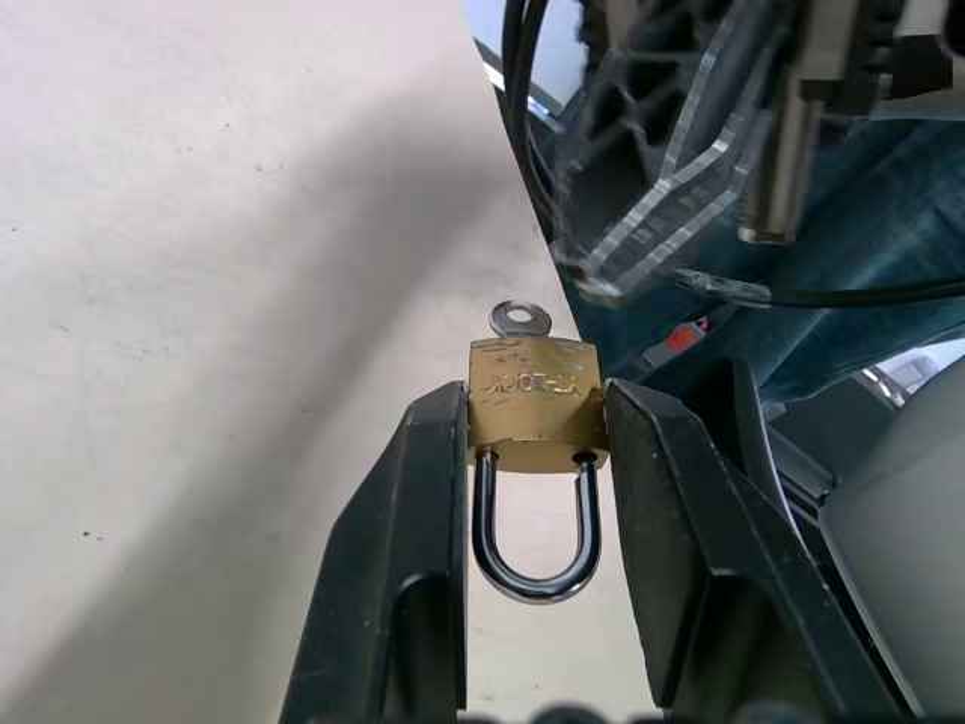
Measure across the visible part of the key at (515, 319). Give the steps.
Physical span: about 1.2 cm
Opposite edges: (489, 319), (551, 319)
Span in pixels = 551 - 489 = 62 px
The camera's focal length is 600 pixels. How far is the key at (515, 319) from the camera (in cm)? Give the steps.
Depth = focal length * physical span / span in pixels = 600 * 1.2 / 62 = 11.6 cm
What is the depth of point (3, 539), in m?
0.105
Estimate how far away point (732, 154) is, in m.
0.087
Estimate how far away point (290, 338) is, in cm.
17.1
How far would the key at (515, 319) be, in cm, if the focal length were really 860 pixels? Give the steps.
Depth = focal length * physical span / span in pixels = 860 * 1.2 / 62 = 16.6 cm
